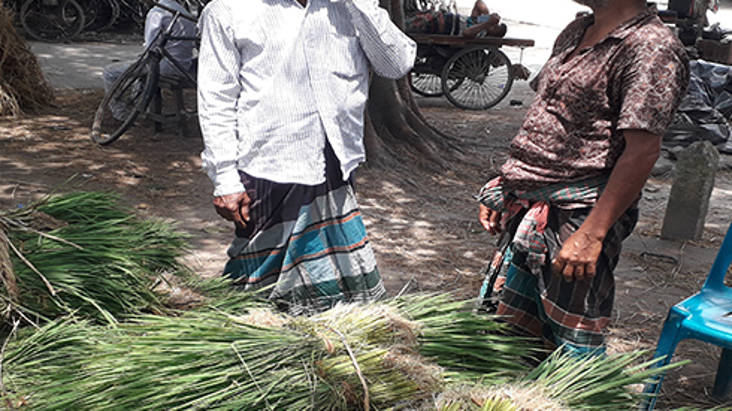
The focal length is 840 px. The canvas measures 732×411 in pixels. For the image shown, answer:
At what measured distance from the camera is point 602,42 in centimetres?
211

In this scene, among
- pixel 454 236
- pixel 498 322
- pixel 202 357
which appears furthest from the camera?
pixel 454 236

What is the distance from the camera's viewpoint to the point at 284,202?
2428 millimetres

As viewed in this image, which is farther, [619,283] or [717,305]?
[619,283]

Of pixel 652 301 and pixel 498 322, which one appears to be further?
pixel 652 301

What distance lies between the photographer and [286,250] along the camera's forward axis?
2482 millimetres

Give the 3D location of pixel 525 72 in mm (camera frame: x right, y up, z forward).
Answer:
(1568, 1301, 8299)

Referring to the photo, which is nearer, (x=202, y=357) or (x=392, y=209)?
(x=202, y=357)

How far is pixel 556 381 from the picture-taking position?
1.82 metres

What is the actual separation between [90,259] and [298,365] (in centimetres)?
95

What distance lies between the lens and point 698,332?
2.47 meters

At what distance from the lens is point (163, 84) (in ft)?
21.9

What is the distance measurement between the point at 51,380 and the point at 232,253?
0.74 m

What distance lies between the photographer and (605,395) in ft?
6.06

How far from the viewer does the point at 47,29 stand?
11.9 metres

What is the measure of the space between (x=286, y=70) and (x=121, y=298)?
0.78 metres

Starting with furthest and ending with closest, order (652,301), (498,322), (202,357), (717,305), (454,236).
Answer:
(454,236), (652,301), (717,305), (498,322), (202,357)

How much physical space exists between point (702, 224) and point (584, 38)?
10.9 feet

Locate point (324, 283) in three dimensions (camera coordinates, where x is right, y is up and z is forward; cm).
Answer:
(-12, -23, 248)

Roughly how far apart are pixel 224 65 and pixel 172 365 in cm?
92

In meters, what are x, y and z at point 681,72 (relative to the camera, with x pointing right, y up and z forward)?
(0.77, 0.32, 2.05)

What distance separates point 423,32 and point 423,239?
4.68 m

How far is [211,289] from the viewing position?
247cm
